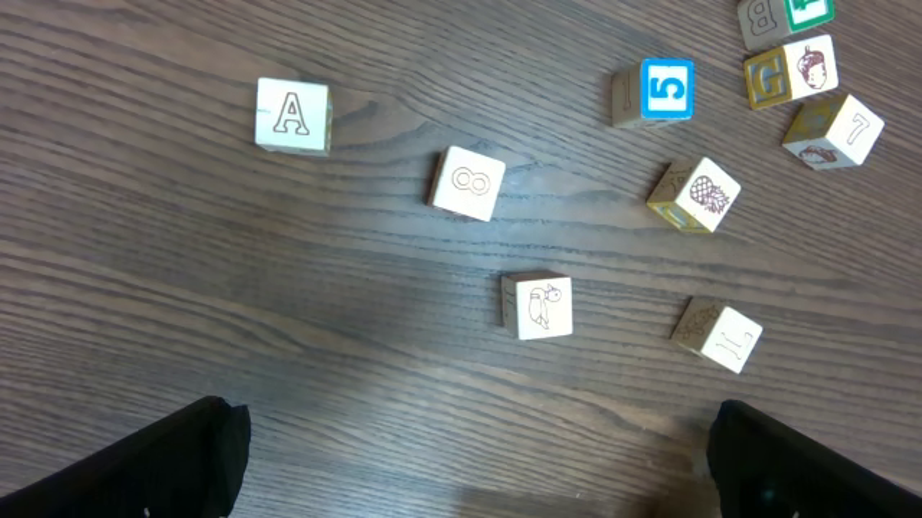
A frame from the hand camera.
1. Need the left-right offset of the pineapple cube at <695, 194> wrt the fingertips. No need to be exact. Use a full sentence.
To be in line with the pineapple cube at <695, 194>, the fingertips should slide 125 mm right.
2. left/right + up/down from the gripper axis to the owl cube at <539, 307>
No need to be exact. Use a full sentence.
It's 39 mm right and 55 mm down in the gripper's frame.
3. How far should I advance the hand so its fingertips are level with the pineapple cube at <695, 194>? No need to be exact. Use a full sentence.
For the fingertips to be even with the pineapple cube at <695, 194>, the arm must advance 170 mm.
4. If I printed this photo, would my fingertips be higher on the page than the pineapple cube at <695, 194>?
No.
